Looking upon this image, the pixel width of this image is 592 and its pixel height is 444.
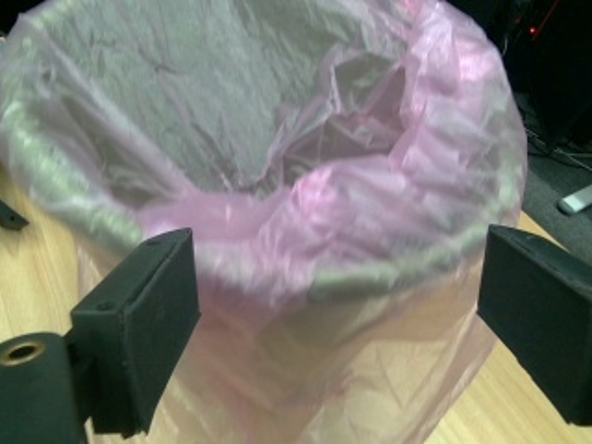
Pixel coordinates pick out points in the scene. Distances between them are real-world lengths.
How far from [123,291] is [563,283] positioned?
77mm

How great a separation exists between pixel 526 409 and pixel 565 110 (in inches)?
61.24

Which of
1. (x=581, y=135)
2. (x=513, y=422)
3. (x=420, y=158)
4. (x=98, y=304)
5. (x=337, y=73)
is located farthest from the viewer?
(x=581, y=135)

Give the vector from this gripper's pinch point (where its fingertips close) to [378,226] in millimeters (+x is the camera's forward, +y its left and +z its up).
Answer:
(21, -16, 5)

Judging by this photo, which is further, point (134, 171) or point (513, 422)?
point (513, 422)

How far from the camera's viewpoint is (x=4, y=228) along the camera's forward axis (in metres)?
0.319

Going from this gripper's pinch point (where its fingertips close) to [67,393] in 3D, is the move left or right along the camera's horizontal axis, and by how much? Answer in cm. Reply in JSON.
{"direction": "left", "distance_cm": 4.1}

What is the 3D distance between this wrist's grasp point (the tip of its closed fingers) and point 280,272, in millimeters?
23

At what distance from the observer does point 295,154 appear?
0.702 ft

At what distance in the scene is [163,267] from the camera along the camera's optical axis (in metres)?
0.079

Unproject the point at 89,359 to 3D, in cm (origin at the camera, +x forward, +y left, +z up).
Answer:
(6.4, 3.2, -2.2)

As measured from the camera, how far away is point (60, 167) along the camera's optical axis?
0.126 meters

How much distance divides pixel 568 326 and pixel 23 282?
1.125 ft

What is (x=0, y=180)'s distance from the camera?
355mm

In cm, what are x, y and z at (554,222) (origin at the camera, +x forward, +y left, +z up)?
(145.3, -95.4, -0.3)

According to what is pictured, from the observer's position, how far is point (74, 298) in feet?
0.983

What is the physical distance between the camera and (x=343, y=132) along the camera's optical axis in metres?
0.209

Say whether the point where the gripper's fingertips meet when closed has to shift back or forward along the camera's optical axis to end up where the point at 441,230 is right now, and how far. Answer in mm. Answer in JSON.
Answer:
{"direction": "forward", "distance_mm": 26}

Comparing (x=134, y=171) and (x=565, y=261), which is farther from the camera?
(x=134, y=171)

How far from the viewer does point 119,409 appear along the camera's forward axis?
0.217 feet

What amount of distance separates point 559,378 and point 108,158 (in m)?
0.165

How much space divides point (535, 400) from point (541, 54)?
73.33 inches

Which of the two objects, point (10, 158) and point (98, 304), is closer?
point (98, 304)

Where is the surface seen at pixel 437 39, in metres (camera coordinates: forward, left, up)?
(0.193, -0.069, 0.089)

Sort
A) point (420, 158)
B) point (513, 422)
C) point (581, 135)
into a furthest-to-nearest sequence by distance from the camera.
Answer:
point (581, 135) → point (513, 422) → point (420, 158)

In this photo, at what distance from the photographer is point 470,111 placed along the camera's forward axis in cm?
17.4

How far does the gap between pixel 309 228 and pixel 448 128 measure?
0.080 meters
